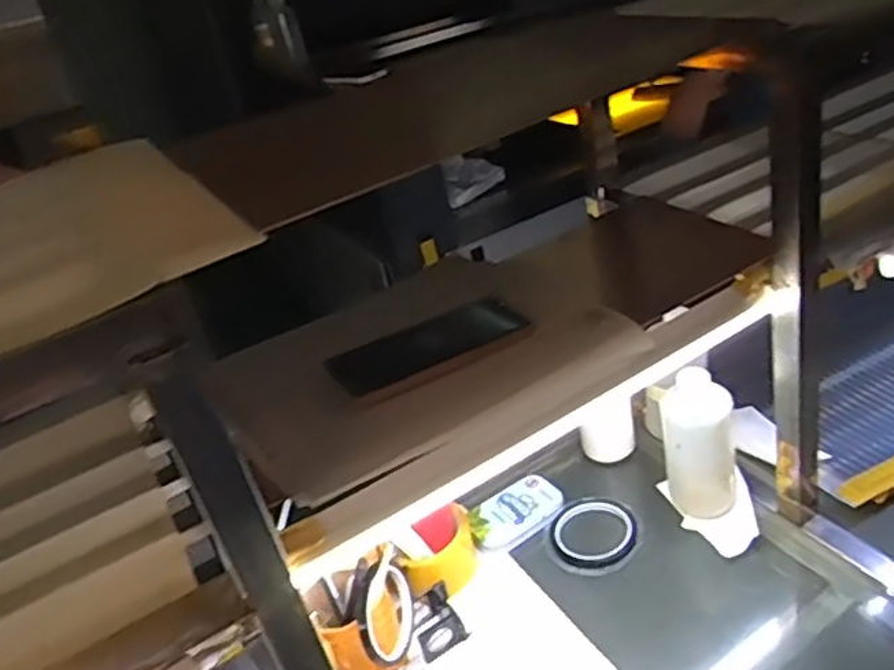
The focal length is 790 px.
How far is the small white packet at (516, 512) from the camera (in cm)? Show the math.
Edge pixels: (478, 544), (559, 490)
Actual size across the view ≈ 11.3 cm
Apparent size = √((559 - 478)² + (544 - 490)²) = 97 px
Depth = focal length · actual size / apparent size = 790 · 11.3 / 97 = 92.0 cm
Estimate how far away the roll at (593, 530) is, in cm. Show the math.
Edge pixels: (549, 534), (637, 534)
Actual size across the view ≈ 9.9 cm
Apparent size = 637 - 549 = 88 px
Depth = focal length · actual size / apparent size = 790 · 9.9 / 88 = 88.9 cm
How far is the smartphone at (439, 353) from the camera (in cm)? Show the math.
Edge pixels: (340, 387), (522, 314)
Actual size across the view ≈ 15.9 cm
Apparent size = √((522 - 340)² + (387 - 314)²) = 196 px
Depth = focal length · actual size / apparent size = 790 · 15.9 / 196 = 64.1 cm
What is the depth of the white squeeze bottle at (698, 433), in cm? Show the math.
Edge pixels: (694, 367), (702, 519)
Actual size across the view ≈ 16.7 cm
Apparent size = √((702 - 694)² + (519 - 367)²) = 152 px
Depth = focal length · actual size / apparent size = 790 · 16.7 / 152 = 86.8 cm
